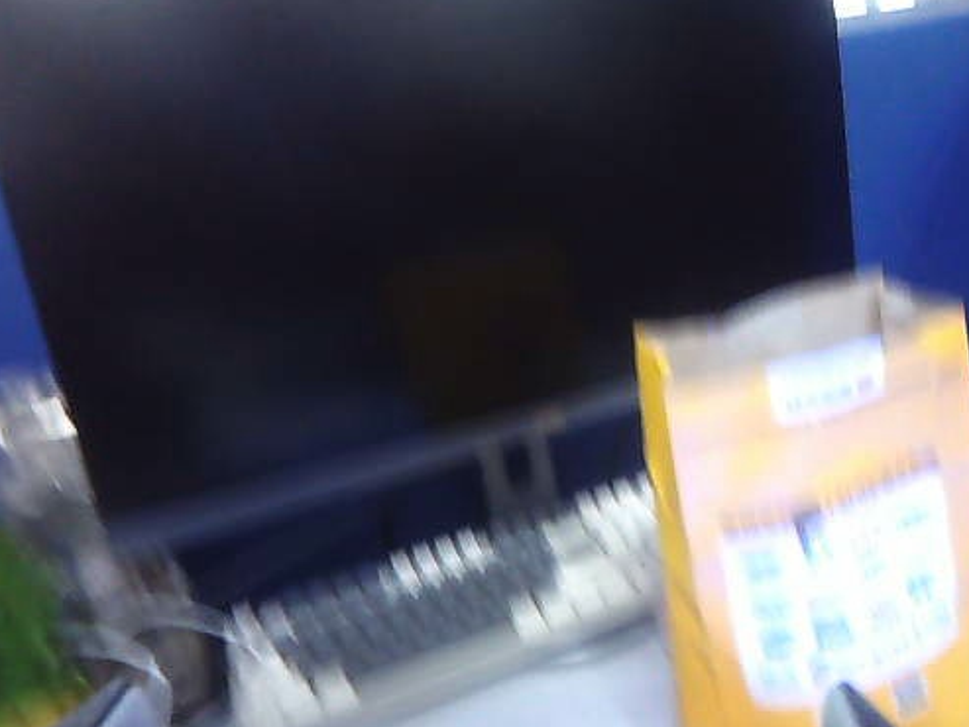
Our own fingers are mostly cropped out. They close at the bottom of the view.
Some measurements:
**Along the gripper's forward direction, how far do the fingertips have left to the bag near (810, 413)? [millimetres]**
261 mm

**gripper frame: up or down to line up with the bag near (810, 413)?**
down

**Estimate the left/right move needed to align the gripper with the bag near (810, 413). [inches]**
right 4.5 in

